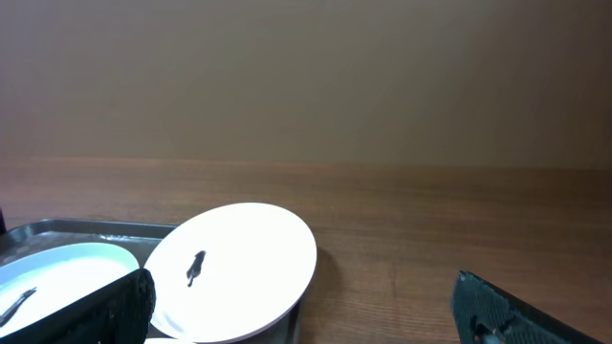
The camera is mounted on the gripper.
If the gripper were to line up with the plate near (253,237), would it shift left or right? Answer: Left
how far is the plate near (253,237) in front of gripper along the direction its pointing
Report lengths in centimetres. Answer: 24.3cm
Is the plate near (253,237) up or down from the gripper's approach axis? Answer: Down
